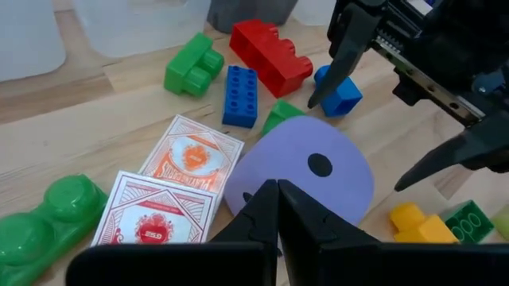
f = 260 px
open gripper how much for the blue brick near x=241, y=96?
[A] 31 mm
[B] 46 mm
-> A
